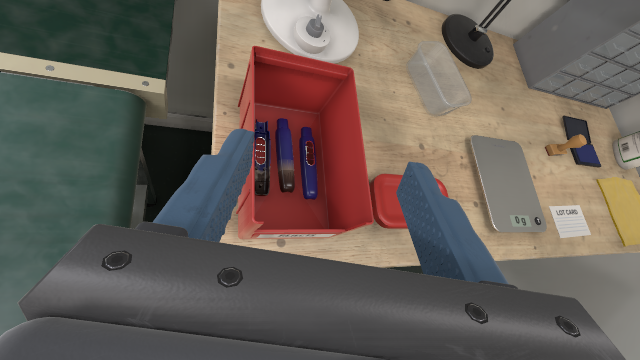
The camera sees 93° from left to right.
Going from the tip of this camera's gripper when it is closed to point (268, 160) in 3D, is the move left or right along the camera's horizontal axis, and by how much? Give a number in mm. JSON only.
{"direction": "left", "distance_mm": 84}

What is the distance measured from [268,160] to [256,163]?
0.019 metres

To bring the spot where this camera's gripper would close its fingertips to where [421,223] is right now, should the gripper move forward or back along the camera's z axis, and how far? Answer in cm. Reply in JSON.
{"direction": "back", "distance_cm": 3.0}

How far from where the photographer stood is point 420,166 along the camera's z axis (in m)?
0.146

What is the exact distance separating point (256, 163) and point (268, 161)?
0.061 feet

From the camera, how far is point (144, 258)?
5.8 cm

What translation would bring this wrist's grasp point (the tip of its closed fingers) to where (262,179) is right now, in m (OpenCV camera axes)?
(-0.093, 0.007, 0.312)

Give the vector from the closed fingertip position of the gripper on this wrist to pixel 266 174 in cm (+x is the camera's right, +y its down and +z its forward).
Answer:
(-8.7, 0.0, 31.4)

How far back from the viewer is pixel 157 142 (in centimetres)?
122.7

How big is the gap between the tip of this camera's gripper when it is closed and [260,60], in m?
0.309

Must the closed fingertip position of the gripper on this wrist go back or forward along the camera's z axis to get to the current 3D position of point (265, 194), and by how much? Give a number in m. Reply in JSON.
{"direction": "forward", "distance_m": 0.293}

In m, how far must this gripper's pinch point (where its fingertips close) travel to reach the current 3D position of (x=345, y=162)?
0.297

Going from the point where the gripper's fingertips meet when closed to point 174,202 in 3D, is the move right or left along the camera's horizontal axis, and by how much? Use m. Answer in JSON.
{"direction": "left", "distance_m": 0.048}

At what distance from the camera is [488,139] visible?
2.279 ft

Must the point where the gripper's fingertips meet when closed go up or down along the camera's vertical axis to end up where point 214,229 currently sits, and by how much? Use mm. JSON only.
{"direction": "down", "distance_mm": 24}

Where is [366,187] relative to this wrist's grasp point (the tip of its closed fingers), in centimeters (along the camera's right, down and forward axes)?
(5.5, 1.8, 23.9)

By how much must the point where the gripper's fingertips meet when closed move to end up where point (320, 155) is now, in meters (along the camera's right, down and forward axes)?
(-0.004, -0.034, 0.369)

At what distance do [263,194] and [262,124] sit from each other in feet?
0.400

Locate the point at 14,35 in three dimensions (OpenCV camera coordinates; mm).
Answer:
(-471, -223, 468)

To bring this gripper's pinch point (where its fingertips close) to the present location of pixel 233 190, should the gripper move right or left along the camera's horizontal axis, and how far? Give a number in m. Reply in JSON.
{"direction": "left", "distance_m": 0.037}
